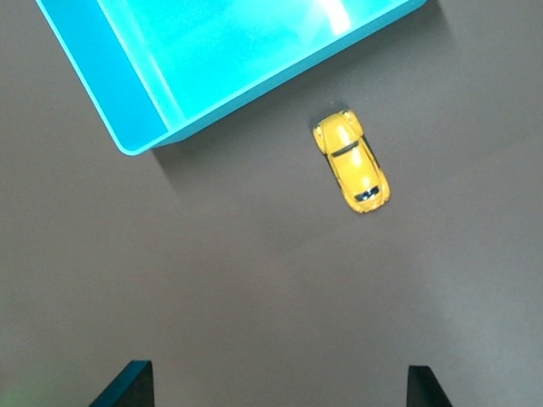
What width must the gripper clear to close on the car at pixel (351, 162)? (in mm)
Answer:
44 mm.
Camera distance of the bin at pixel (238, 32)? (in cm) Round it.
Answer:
44 cm.
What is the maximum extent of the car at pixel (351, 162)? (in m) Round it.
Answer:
0.10 m.
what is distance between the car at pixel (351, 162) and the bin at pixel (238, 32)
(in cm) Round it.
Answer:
18 cm.
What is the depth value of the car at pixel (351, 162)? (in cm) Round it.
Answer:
43 cm.
